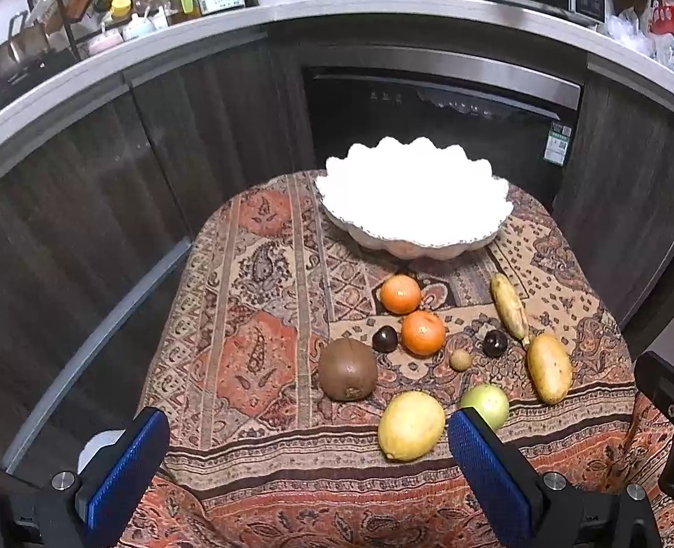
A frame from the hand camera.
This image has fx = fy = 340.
Distance of the spot at 193,418 from camera < 200 millimeters? Answer yes or no. no
Measure how far the spot at 253,436 and the spot at 116,296 are from each other. Roughly is fine. approx. 386 millimeters
which one closer to camera, the spot at 149,520 or the spot at 537,366? the spot at 149,520
What is the true 3D distance from the spot at 352,389 to the spot at 537,366? Roughly is fine. approx. 197 millimeters
From the camera, how far is the spot at 116,296? Roughly is fine. approx. 498 millimeters
In this picture, how far from the camera is the spot at 253,436? Roughly is fine. approx. 292 millimeters
Which would the camera see as farther away: the spot at 352,389 or the spot at 443,277? the spot at 443,277
